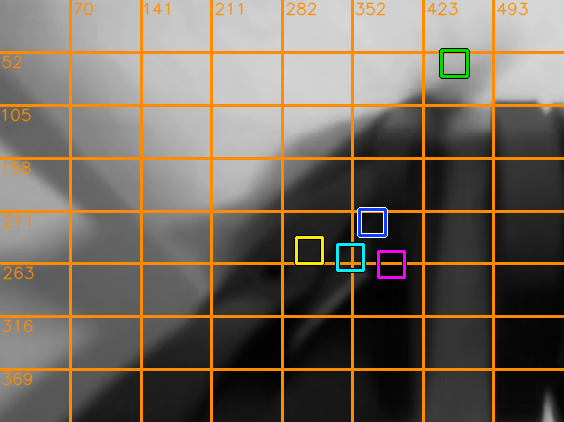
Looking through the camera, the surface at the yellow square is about 3 inches away.
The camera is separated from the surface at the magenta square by 3 inches.
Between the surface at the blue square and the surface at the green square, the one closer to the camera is the surface at the blue square.
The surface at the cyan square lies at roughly 3 inches from the camera.
